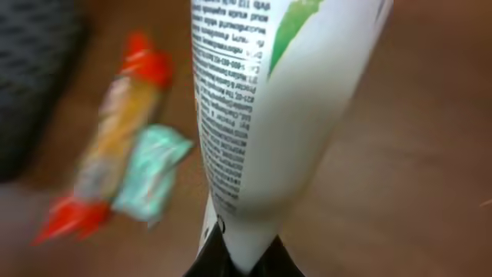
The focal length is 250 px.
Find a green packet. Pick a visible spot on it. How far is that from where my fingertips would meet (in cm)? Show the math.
Where the fingertips would meet: at (243, 229), depth ≈ 9.5 cm
Green packet: at (163, 147), depth ≈ 35.4 cm
Ahead = object depth − fingertip depth = 35.4 − 9.5 = 25.9 cm
Right of the fingertips ≈ -11.4 cm
Down from the fingertips ≈ -2.1 cm
Total distance = √(ahead² + right² + down²) = √(25.9² + (-11.4)² + (-2.1)²) = 28.4 cm
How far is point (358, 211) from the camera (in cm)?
31.4
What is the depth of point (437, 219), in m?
0.294
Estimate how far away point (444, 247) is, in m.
0.287
